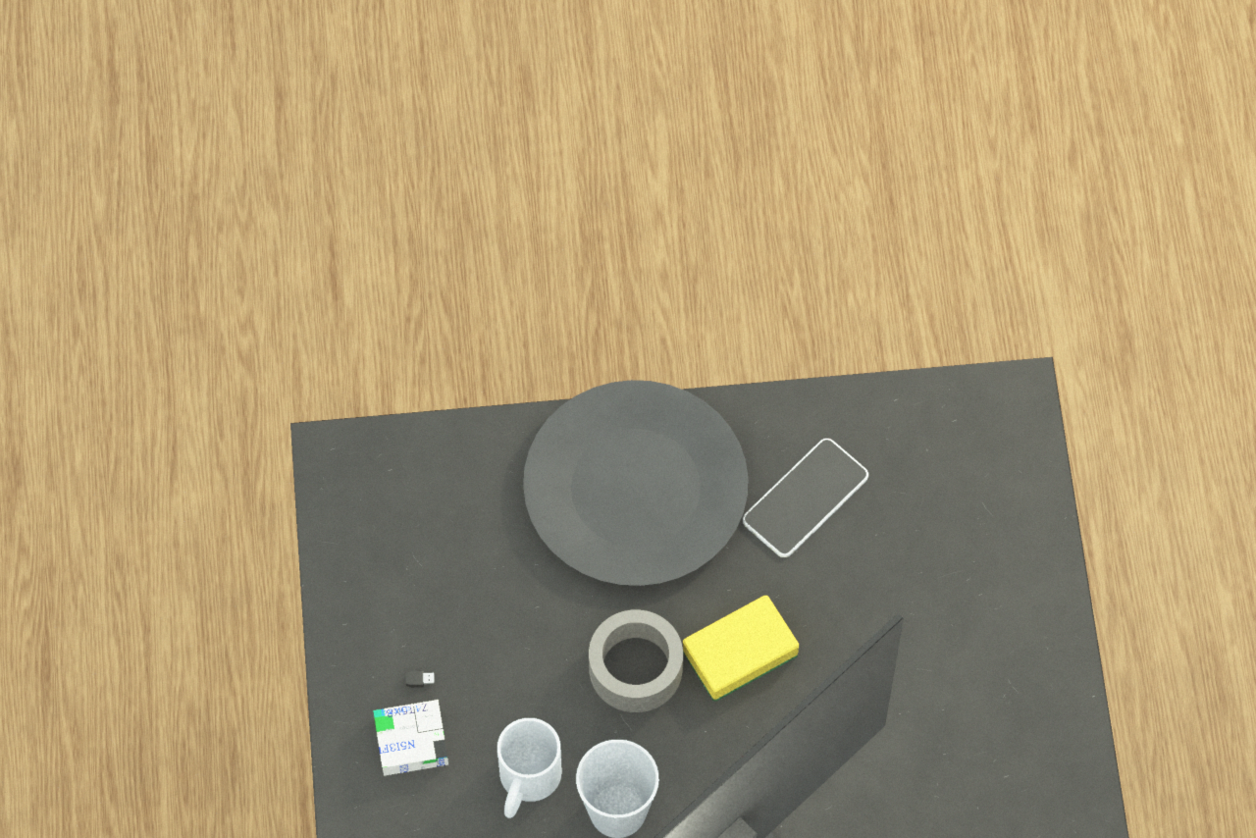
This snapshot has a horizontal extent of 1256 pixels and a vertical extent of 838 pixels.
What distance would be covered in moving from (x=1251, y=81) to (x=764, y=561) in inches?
60.15

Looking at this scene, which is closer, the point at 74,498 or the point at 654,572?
the point at 654,572

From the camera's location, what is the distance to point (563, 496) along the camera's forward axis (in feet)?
14.33

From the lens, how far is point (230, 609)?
5.14 meters

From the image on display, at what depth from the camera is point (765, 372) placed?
208.50 inches

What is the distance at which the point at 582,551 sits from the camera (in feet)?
14.21

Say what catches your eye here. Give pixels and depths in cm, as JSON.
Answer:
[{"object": "mug", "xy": [528, 761], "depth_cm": 423.3}, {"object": "phone", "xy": [805, 497], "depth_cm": 436.5}]

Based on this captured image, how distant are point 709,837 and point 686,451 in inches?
25.38

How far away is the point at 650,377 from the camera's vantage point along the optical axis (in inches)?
208.39

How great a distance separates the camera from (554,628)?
430.6cm

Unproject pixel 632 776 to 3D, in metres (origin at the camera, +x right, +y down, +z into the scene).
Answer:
(0.005, 0.400, 4.192)

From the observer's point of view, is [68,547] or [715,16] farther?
[715,16]

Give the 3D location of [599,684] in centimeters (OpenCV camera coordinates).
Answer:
(-3.3, 30.0, 423.7)

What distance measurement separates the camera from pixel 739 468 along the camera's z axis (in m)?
4.37

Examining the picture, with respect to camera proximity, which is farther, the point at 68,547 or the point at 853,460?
the point at 68,547

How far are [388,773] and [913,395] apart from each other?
77.0 cm

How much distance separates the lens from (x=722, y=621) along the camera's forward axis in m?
4.27

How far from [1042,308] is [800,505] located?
1083 millimetres
